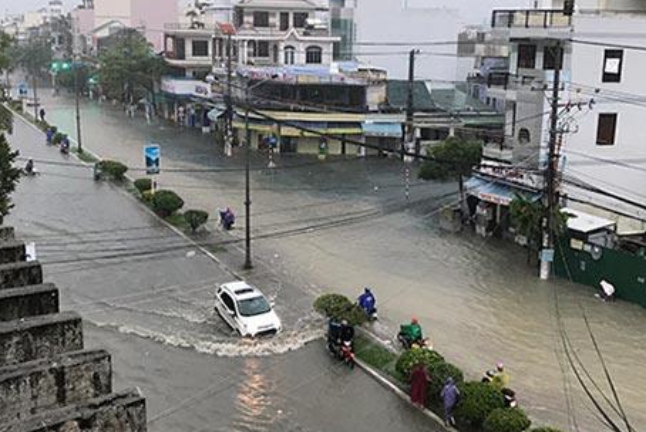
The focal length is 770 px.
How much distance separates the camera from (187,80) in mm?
50745

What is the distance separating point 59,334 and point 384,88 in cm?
3612

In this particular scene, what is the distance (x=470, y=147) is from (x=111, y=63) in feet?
111

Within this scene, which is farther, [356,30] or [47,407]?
[356,30]

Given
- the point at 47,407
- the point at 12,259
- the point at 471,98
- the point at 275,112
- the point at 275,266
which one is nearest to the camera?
the point at 47,407

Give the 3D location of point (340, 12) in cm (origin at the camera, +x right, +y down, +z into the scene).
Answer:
(129, -1488, 5577)

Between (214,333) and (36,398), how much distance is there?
11.5 m

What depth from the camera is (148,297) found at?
755 inches

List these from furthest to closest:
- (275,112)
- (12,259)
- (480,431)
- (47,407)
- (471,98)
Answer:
1. (471,98)
2. (275,112)
3. (480,431)
4. (12,259)
5. (47,407)

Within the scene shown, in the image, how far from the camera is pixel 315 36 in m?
46.5

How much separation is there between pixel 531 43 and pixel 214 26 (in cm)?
3209

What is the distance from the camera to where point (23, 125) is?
2017 inches

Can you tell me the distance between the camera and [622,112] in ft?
77.4

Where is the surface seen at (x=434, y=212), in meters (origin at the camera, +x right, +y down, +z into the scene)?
(4.15, -0.14, 28.61)

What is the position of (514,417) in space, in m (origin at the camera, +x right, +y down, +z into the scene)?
(3.04, 3.20, 12.31)

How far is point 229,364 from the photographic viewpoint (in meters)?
15.6

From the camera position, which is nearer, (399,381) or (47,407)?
(47,407)

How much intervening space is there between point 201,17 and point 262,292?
136 ft

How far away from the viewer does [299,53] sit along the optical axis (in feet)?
152

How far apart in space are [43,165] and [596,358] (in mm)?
28380

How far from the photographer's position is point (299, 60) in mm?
46296

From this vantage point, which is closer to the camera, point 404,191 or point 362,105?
point 404,191

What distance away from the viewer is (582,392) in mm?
14701
